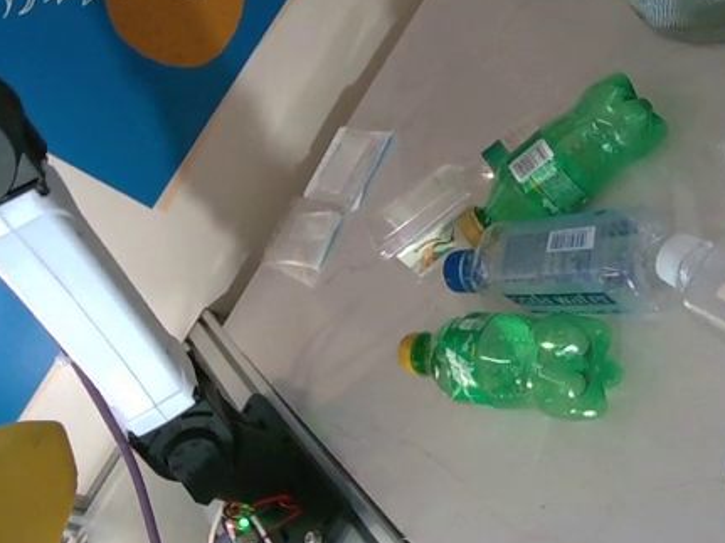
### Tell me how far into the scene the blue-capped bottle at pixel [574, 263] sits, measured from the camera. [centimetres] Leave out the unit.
39.2

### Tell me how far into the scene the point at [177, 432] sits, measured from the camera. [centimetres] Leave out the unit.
49.4

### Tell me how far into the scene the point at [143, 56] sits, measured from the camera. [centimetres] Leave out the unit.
72.5

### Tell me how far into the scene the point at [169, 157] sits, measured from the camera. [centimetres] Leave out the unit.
77.4

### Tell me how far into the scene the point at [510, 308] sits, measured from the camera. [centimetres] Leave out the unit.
48.8

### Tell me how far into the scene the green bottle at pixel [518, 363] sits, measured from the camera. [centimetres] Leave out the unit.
39.3

